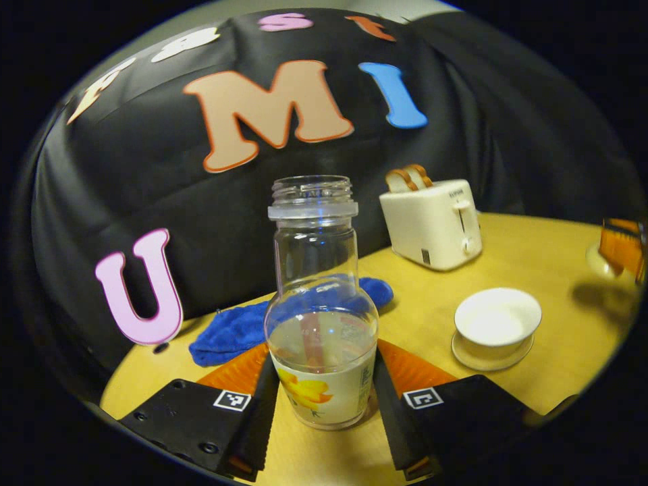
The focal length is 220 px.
what depth is the spot at pixel column 282, row 358 at
Report lengths in inches.
3.5 inches.
what depth is the spot at pixel column 368, row 210 at
Report lengths in inches.
21.0 inches.
Checking: how far is the spot at pixel column 363, row 397 from my camera right now (inches)?
4.1 inches.
